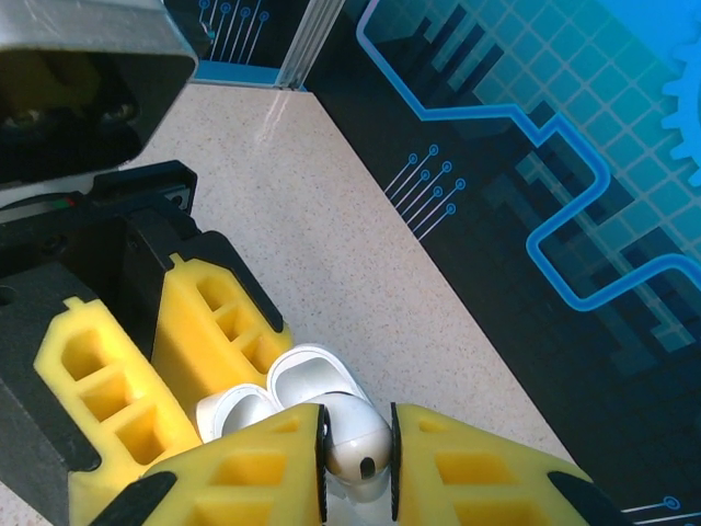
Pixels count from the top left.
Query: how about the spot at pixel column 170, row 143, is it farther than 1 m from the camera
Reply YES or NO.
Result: NO
